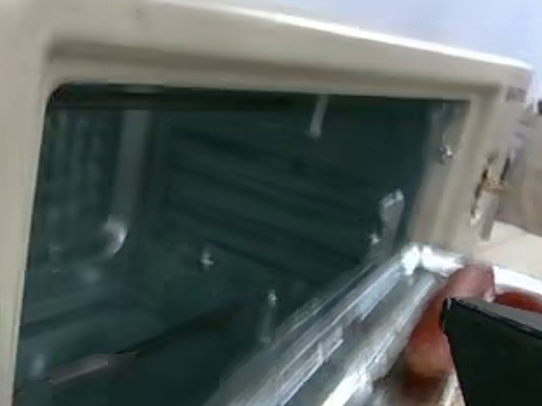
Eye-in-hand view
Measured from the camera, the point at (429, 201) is 39 cm away.
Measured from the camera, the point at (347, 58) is 19 cm away.
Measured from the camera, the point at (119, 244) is 40 cm away.
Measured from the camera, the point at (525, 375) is 8 cm away.
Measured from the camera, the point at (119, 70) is 12 cm away.
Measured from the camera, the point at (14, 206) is 11 cm away.
